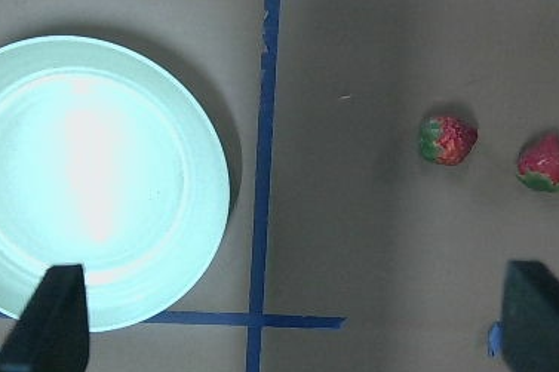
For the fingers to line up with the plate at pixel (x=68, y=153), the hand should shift 13.1 cm left.
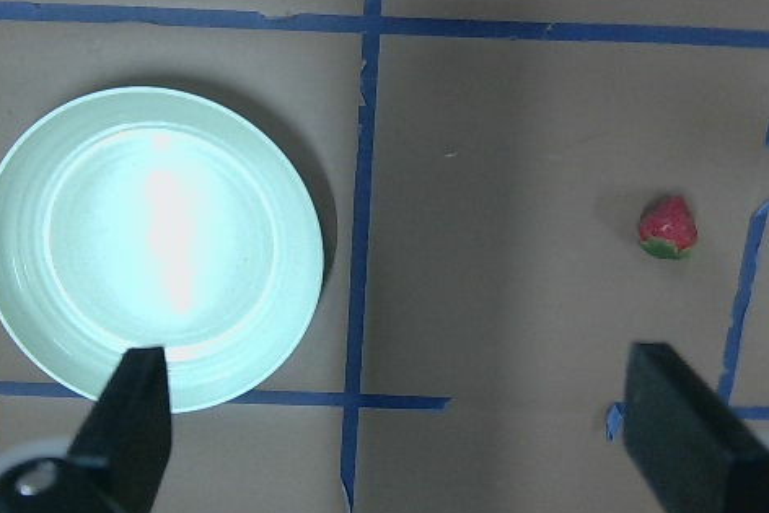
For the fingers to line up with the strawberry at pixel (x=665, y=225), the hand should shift 16.7 cm right.
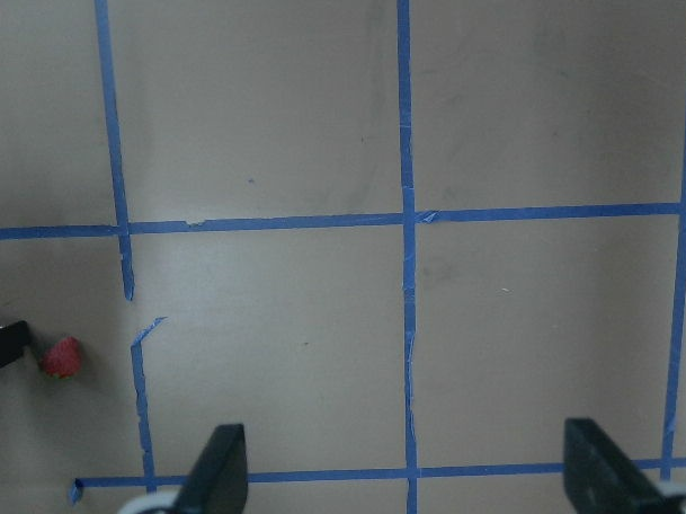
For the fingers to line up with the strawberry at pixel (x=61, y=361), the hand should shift 26.9 cm left.
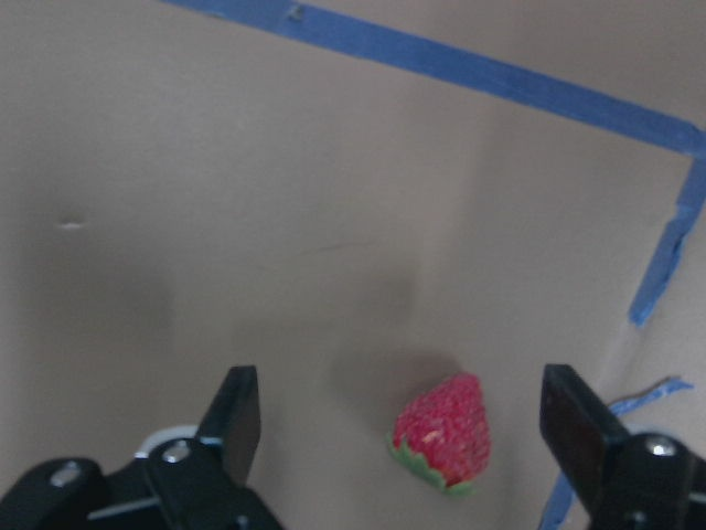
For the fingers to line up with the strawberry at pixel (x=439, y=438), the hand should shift 1.2 cm right.
